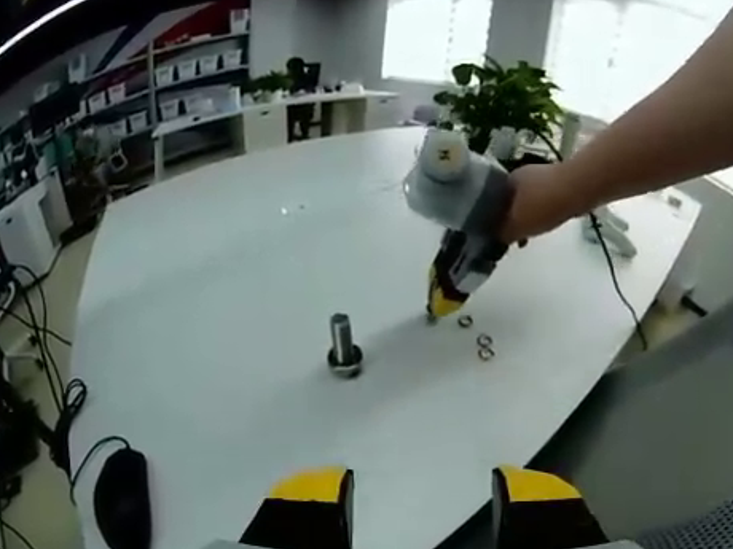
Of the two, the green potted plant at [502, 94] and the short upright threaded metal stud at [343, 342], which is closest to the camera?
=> short upright threaded metal stud
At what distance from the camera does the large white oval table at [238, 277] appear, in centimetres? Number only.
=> 47.9
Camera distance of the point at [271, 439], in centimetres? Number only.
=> 27.2
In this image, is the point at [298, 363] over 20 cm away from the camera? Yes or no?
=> Yes
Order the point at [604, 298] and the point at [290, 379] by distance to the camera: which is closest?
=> point at [290, 379]
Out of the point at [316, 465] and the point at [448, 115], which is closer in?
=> point at [316, 465]
